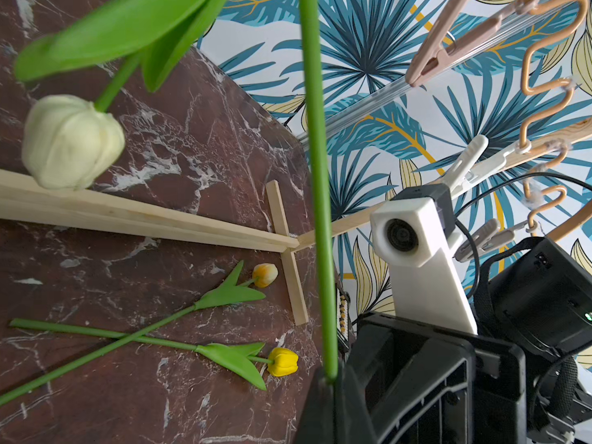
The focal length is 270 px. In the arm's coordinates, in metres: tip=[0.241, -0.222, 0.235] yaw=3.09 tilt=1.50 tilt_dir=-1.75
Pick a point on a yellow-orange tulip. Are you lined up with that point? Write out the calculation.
Yellow-orange tulip: pixel (264, 275)
Spot straight below the gripper: below the picture
Offset right in the picture ≈ 0.141 m
Offset up in the picture ≈ 0.253 m
Picture right, in the arm's axes = (cos(yaw), sin(yaw)) = (cos(3.09), sin(3.09)) = (-0.999, 0.052)
Picture up, in the arm's axes = (-sin(yaw), cos(yaw)) = (-0.052, -0.999)
Move = offset right × picture right + offset up × picture up = 0.141 × (-0.999, 0.052) + 0.253 × (-0.052, -0.999) = (-0.154, -0.245) m
Goal = tip + move = (0.241, -0.222) + (-0.154, -0.245) = (0.087, -0.467) m
Distance to move = √((-0.154)² + (-0.245)²) = 0.289 m
Lined up (within 0.02 m)? 0.289 ≥ 0.02, so no
